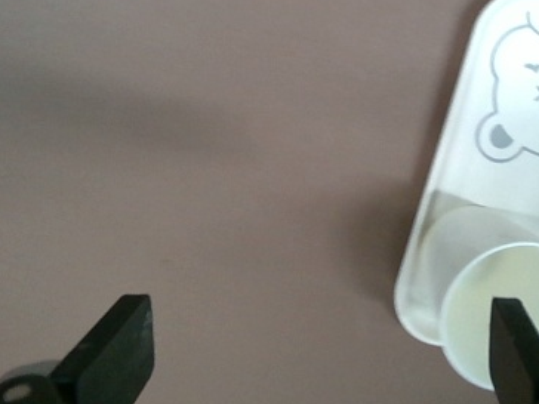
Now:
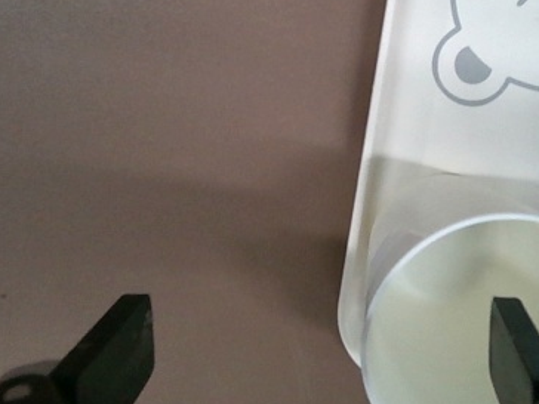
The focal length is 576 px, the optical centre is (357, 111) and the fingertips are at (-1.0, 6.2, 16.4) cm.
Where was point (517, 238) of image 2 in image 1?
[522, 253]
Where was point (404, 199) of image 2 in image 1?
[449, 220]
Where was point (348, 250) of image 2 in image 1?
[408, 250]
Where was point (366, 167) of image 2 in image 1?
[427, 197]
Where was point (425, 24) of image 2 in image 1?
[475, 107]
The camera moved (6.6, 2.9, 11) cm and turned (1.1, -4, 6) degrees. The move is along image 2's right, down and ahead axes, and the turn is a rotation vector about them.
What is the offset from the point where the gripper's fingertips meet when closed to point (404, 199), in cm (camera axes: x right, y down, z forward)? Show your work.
In image 1: (449, 220)
Lens distortion: small
Corrected for the turn = (449, 220) rotated by (-1.1, 4, -6) degrees = (503, 221)
Disparity in x = 503 - 404 = 99 px
Pixels from centre = 503 - 357 = 146 px
Depth = (focal length × move right - pixels from centre × move ahead) / disparity = (576 × 6.6 - 146 × 11) / 99 = (3801.6 - 1606) / 99 = 2195.6 / 99 = 22.2 cm
Right of the camera = (x - centre x) × depth / focal length = (404 - 357) × 22.2 / 576 = 1.8 cm
Down from the camera = (y - centre y) × depth / focal length = (199 - 111) × 22.2 / 576 = 3.4 cm
Offset = (right, down, depth) - fingertips = (1.8, 3.4, 22.2) - (-1.0, 6.2, 16.4) = (2.8, -2.8, 5.8) cm
Between the fingers? no
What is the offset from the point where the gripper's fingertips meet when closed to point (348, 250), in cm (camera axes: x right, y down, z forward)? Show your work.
In image 1: (408, 250)
Lens distortion: small
Corrected for the turn = (408, 250) rotated by (-1.1, 4, -6) degrees = (464, 255)
Disparity in x = 464 - 348 = 116 px
Pixels from centre = 464 - 357 = 107 px
Depth = (focal length × move right - pixels from centre × move ahead) / disparity = (576 × 6.6 - 107 × 11) / 116 = (3801.6 - 1177) / 116 = 2624.6 / 116 = 22.6 cm
Right of the camera = (x - centre x) × depth / focal length = (348 - 357) × 22.6 / 576 = -0.4 cm
Down from the camera = (y - centre y) × depth / focal length = (250 - 111) × 22.6 / 576 = 5.5 cm
Offset = (right, down, depth) - fingertips = (-0.4, 5.5, 22.6) - (-1.0, 6.2, 16.4) = (0.6, -0.7, 6.2) cm
Between the fingers? no
